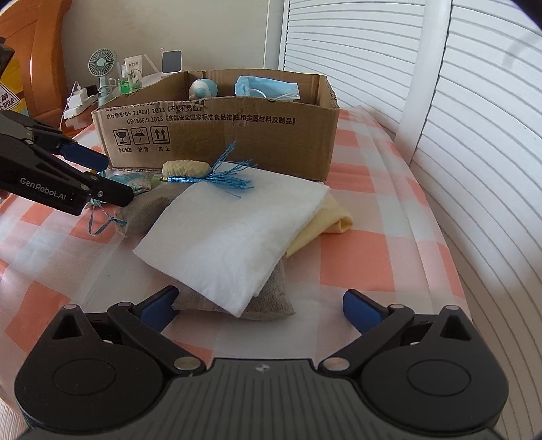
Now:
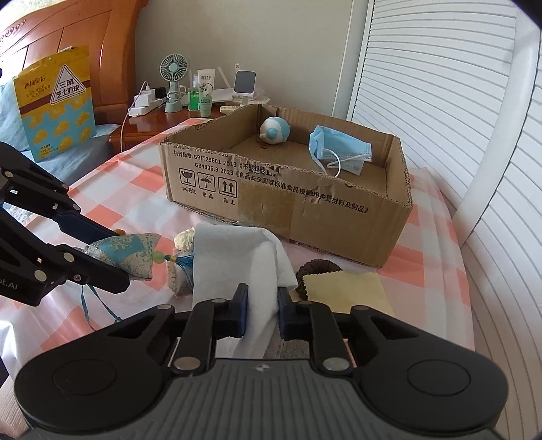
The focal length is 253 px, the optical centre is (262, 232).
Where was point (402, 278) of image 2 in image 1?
[349, 188]
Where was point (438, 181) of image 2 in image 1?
[373, 114]
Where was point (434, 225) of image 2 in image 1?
[374, 145]
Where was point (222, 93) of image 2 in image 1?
[151, 78]
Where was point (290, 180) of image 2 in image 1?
[216, 110]
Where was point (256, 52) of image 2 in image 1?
[180, 34]
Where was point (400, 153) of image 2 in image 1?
[327, 86]
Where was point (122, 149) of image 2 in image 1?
hidden
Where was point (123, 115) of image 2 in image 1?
[58, 119]
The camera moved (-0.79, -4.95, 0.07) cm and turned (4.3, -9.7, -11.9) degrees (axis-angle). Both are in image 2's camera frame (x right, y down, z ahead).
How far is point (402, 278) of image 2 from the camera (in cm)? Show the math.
In image 1: (349, 188)
Lens distortion: too large to triangulate
Estimated depth ~ 21.8 cm
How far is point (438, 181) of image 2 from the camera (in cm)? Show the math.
In image 1: (373, 114)
Lens distortion: too large to triangulate
Estimated depth ~ 41.7 cm
